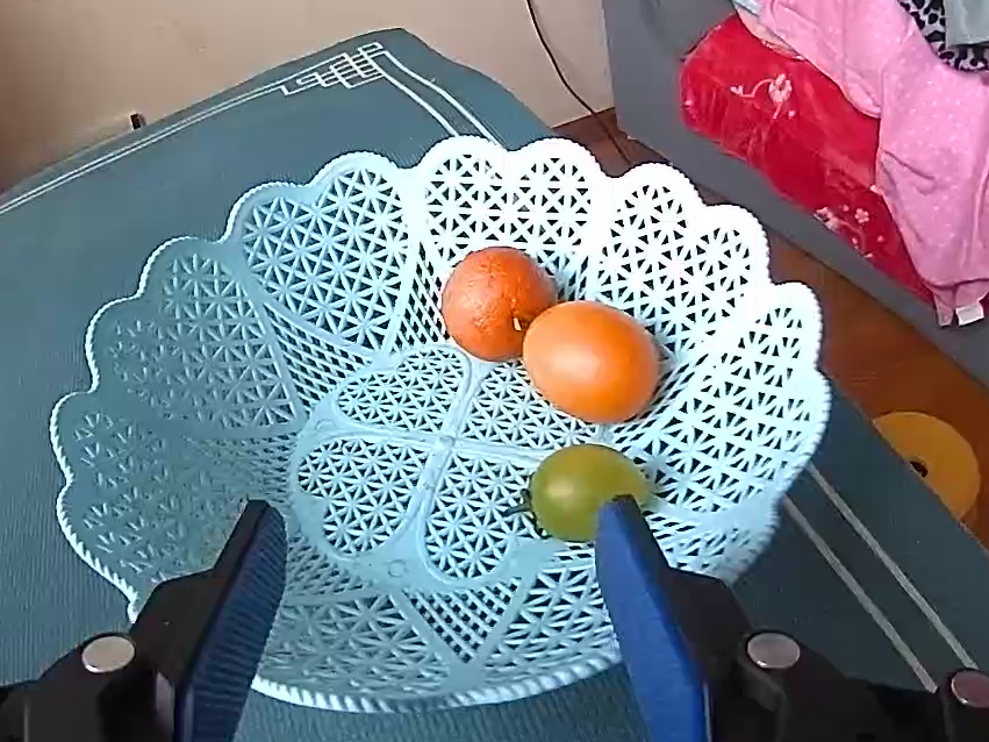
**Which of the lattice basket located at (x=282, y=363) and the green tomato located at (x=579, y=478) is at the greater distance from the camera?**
the lattice basket

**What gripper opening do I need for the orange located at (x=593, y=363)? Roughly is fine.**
approx. 42 millimeters

